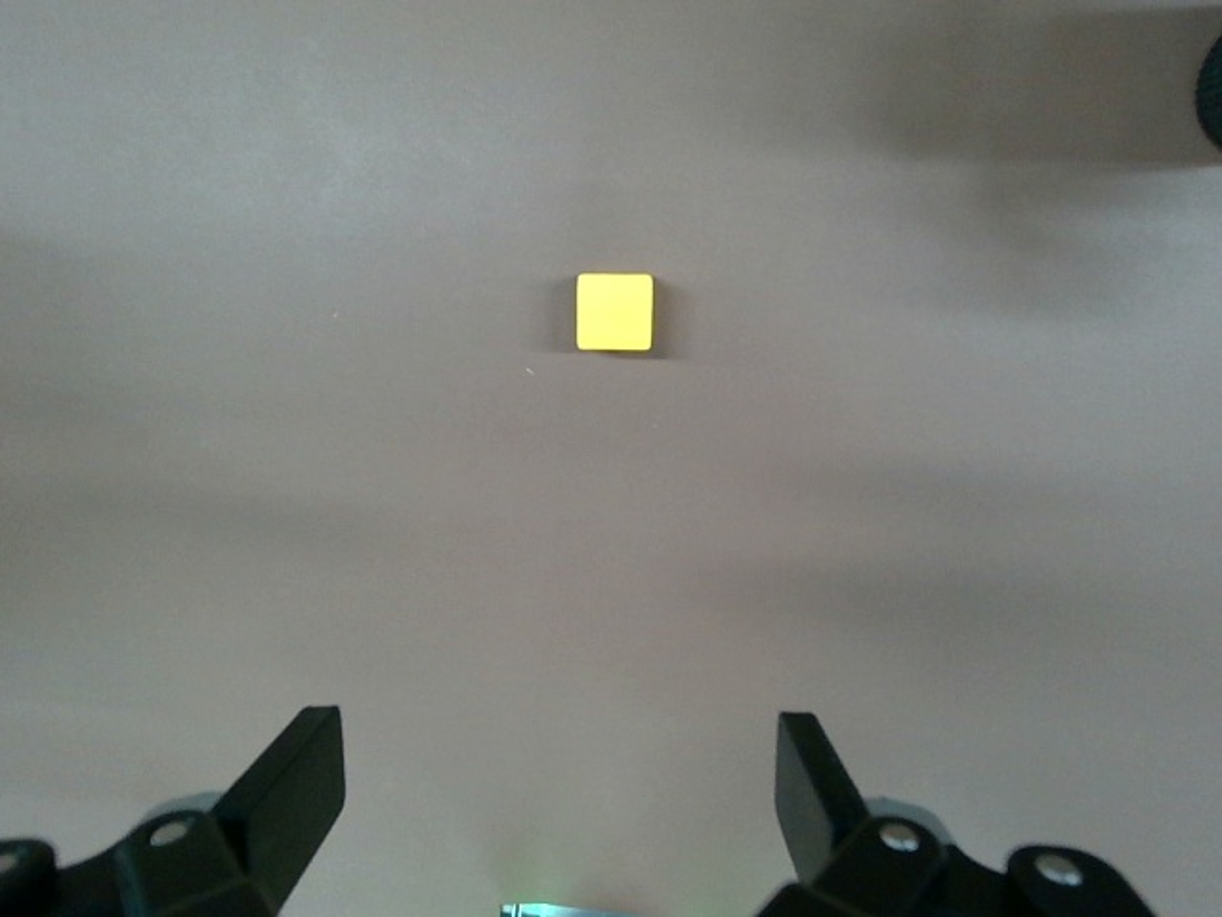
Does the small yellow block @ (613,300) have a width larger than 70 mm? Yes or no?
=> No.
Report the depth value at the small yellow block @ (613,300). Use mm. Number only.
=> 487
